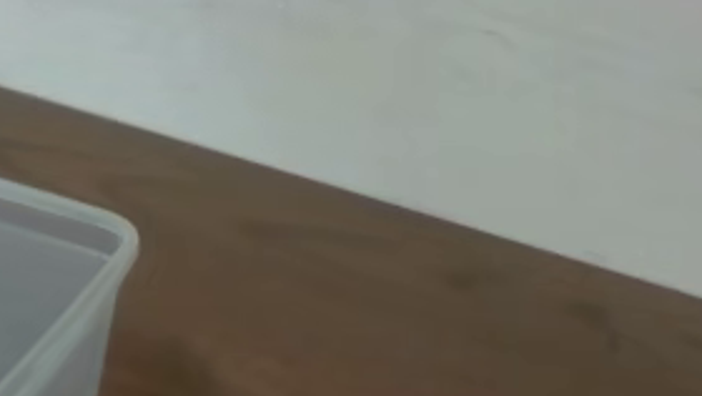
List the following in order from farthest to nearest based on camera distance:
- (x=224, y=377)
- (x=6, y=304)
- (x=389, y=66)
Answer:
(x=389, y=66) → (x=224, y=377) → (x=6, y=304)

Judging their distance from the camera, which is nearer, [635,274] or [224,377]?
[224,377]

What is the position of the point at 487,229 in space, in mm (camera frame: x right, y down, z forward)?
(104, 25, 621)

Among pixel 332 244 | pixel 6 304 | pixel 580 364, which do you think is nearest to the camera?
pixel 6 304

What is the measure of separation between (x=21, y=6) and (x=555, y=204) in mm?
419

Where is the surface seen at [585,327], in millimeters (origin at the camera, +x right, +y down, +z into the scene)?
(153, 85, 525)

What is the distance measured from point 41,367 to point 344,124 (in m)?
0.409

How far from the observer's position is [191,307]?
0.441 metres

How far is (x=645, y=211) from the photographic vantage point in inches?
23.39

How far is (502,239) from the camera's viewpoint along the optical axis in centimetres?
62.0

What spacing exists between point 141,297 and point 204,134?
21.5 cm

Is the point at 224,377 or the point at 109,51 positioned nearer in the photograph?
the point at 224,377

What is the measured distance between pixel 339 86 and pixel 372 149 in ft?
0.169

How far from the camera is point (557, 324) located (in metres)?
0.519

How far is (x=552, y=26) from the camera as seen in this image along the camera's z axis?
56.1 cm

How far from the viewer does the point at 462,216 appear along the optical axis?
2.036 ft

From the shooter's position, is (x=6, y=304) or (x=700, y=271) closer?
(x=6, y=304)

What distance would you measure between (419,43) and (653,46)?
0.155 m

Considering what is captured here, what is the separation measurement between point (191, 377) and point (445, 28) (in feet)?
1.010

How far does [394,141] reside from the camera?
1.994ft

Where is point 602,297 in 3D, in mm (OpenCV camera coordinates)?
(179, 71, 572)

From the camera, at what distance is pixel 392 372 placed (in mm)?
430

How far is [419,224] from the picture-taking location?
60.9cm
